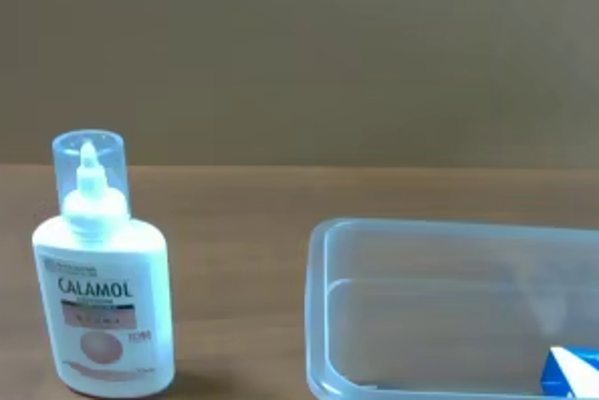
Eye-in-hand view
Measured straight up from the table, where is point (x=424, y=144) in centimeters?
2.4 cm
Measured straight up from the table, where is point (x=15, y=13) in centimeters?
13.0 cm
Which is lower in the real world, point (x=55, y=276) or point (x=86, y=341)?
point (x=86, y=341)
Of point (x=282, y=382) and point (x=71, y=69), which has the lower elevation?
point (x=282, y=382)
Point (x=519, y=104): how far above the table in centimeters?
6.8 cm
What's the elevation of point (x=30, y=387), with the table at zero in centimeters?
0.0 cm
